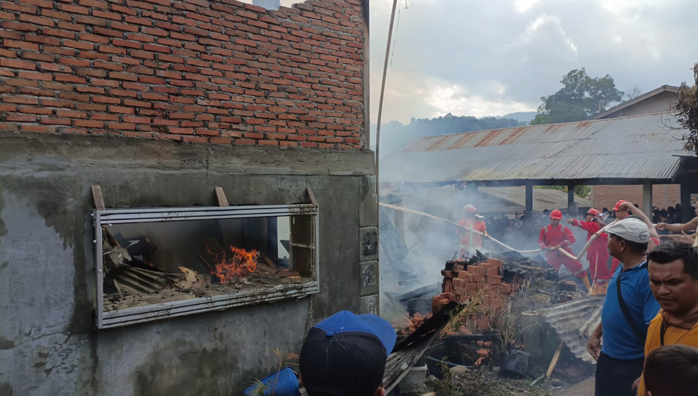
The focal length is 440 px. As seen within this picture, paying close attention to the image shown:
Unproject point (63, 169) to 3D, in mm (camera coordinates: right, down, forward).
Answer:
(-2629, -263, 4031)

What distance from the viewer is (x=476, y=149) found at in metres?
20.6

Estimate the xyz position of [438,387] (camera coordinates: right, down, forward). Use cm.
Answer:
(115, 242, 560)

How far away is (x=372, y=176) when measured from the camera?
6.21 m

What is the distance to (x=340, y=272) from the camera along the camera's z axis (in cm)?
587

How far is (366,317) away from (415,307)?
6.48 m

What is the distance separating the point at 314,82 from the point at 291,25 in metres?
0.74

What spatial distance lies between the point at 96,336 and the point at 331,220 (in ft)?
9.51

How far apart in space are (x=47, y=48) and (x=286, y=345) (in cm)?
400

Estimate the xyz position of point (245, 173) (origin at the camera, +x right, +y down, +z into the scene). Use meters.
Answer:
(-1.22, -0.29, 5.13)

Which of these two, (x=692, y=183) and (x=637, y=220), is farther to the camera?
(x=692, y=183)

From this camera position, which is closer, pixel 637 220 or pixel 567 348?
pixel 637 220

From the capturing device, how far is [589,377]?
6102 mm

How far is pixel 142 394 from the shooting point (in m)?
4.39

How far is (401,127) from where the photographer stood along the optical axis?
59188 mm

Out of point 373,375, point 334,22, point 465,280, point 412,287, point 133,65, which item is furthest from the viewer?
point 412,287

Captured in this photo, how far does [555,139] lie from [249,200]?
16.5m

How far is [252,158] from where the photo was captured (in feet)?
17.0

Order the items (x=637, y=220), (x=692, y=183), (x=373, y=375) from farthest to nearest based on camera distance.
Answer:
1. (x=692, y=183)
2. (x=637, y=220)
3. (x=373, y=375)

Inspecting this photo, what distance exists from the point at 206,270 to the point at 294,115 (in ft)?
9.15

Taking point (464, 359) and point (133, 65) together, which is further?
point (464, 359)

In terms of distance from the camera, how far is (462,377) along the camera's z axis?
5.98m

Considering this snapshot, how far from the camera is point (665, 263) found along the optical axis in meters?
2.71
